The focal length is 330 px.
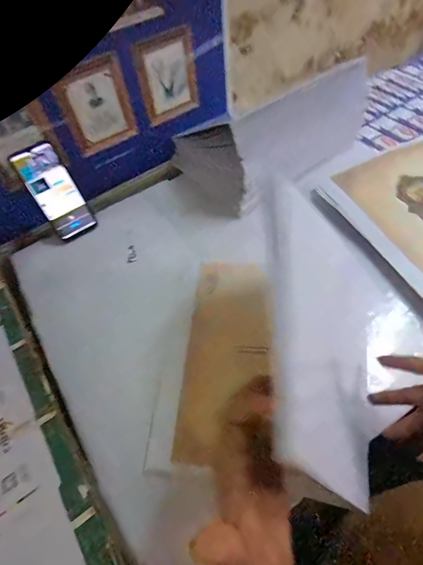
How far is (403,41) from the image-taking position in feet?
3.080

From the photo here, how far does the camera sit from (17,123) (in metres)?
0.526

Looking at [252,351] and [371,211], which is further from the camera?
[371,211]

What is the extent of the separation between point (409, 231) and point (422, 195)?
0.083 m

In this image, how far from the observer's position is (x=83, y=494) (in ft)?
1.138

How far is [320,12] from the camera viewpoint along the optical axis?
2.417 ft

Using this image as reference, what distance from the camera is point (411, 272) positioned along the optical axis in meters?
0.494

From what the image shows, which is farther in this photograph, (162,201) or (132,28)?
(162,201)

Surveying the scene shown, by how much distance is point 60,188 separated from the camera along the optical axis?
0.589m

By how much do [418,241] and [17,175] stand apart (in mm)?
677

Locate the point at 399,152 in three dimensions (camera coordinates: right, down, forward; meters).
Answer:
(0.363, -0.250, 0.630)

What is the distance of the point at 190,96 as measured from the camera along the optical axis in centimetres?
66.8

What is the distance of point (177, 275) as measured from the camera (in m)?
0.557

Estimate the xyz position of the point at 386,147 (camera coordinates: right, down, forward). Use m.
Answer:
(0.384, -0.296, 0.714)

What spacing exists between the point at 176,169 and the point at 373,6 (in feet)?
2.314

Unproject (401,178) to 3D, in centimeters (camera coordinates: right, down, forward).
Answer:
(34.3, -18.7, 59.0)

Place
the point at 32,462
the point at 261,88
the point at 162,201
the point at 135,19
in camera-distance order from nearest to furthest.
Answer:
the point at 32,462 → the point at 135,19 → the point at 162,201 → the point at 261,88

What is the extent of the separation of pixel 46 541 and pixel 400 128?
0.947m

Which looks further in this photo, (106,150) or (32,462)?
(106,150)

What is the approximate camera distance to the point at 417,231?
0.536 meters

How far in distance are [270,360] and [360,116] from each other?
63.4cm

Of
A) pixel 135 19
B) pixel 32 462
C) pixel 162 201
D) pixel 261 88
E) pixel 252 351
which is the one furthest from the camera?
pixel 261 88

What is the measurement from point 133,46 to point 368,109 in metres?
0.558
